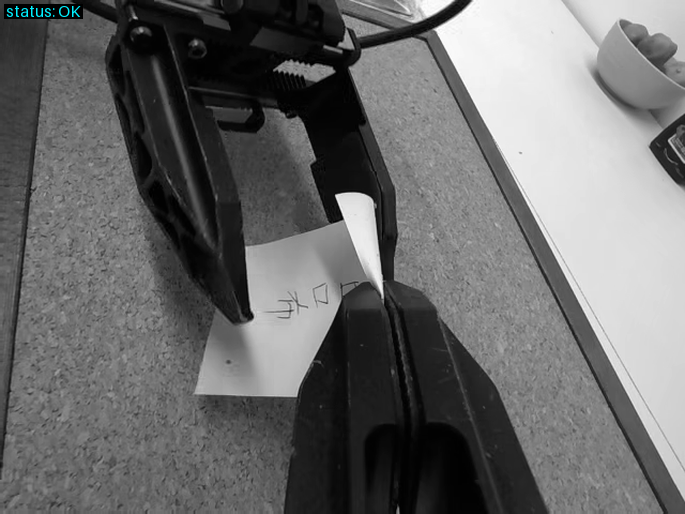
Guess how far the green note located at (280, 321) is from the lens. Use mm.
118mm
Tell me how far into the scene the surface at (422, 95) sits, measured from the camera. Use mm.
301mm
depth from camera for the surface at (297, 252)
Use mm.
118mm
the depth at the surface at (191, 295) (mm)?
152mm
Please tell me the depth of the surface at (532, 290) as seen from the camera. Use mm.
241mm
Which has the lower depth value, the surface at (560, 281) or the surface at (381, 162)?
The surface at (381, 162)
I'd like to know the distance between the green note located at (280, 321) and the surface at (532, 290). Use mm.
178mm
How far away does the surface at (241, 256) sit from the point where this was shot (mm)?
109mm
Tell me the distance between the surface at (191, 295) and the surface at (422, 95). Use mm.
228mm
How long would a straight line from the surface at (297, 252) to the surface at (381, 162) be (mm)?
54mm
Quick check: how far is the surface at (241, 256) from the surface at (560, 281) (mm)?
220mm
